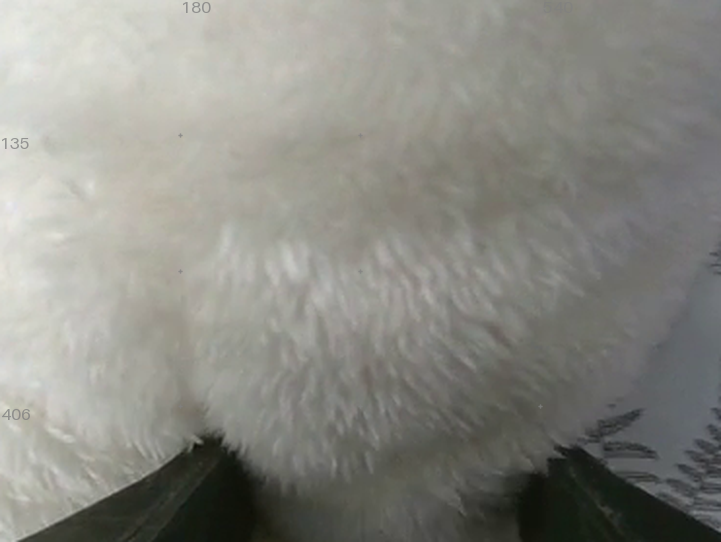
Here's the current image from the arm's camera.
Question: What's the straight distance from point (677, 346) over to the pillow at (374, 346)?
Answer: 68 mm

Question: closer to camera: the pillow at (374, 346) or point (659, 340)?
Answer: the pillow at (374, 346)

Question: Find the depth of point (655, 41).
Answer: 133 mm

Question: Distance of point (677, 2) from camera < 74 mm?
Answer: nope

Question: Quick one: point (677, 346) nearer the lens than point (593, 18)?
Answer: nope

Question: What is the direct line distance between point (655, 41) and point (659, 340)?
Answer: 59 mm

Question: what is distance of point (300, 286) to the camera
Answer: 133 mm

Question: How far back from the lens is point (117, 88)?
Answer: 145 mm

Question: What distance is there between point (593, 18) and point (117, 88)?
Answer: 85 mm

